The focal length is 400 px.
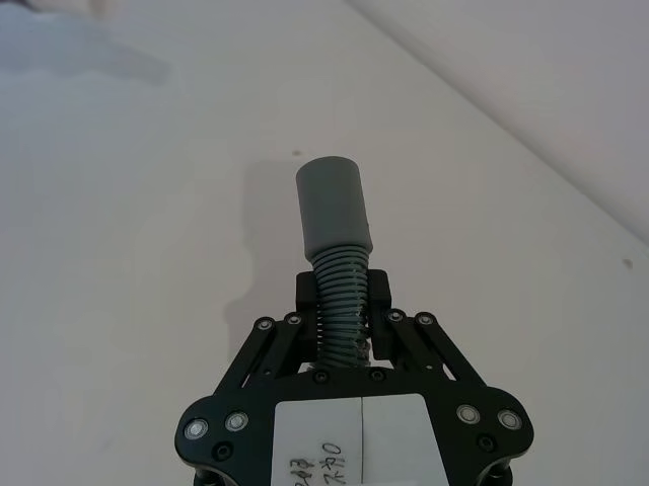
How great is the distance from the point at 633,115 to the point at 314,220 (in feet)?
0.928

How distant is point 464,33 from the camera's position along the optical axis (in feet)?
1.069

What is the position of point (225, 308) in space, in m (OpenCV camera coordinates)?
(-0.054, 0.035, 0.215)

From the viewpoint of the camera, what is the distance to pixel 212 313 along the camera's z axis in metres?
0.213

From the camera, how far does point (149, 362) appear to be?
0.650 ft

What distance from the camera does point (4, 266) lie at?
0.668 feet

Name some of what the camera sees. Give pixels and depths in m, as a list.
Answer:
- white label (360, 437): 0.098 m

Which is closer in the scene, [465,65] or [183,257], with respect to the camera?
[183,257]

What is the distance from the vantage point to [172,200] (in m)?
0.234

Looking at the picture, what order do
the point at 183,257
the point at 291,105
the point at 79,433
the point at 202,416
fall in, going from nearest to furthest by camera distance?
the point at 202,416 → the point at 79,433 → the point at 183,257 → the point at 291,105

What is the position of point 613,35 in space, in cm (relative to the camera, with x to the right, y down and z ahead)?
(19.5, -14.1, 26.9)

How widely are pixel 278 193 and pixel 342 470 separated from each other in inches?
7.12

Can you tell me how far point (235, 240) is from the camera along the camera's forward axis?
23.1 centimetres

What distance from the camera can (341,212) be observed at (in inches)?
6.40

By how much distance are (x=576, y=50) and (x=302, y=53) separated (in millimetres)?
201

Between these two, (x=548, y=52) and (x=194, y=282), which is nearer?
(x=194, y=282)

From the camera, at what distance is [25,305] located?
198 mm

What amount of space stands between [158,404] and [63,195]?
12.9 cm
